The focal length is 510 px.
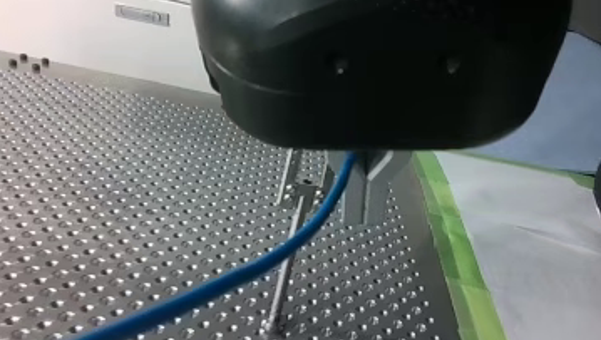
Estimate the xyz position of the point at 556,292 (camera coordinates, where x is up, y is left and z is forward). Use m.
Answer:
(-0.124, -0.260, 0.503)

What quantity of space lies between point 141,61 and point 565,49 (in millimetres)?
952

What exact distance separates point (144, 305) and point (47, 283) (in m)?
0.070

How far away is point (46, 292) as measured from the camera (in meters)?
0.367

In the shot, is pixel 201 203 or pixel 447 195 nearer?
pixel 201 203

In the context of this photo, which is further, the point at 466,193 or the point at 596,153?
the point at 596,153

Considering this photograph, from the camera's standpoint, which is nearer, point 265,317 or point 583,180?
point 265,317

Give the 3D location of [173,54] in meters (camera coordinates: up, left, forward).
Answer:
(0.266, 0.293, 1.203)

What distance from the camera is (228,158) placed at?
60.2cm

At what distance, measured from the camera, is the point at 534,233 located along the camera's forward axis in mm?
605

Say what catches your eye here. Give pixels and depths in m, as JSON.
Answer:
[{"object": "thin post", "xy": [282, 285], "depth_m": 0.357}]

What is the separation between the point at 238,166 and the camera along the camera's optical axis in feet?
1.928

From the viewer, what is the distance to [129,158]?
0.555 meters

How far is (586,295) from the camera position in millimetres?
511

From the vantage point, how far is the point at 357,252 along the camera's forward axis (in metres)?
0.481

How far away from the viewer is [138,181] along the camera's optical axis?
51.5 centimetres

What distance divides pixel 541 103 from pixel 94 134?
77.6cm

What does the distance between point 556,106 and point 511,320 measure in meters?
0.635
